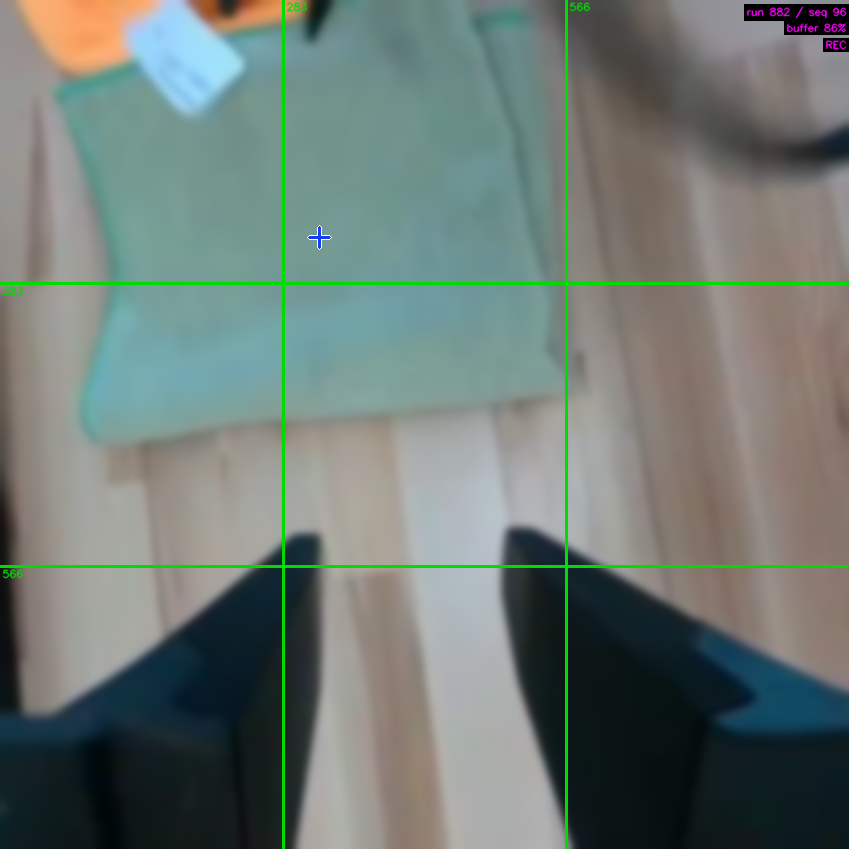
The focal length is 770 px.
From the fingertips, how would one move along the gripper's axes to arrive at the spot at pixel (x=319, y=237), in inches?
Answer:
0.8 inches to the left, 0.8 inches up and 10.3 inches forward
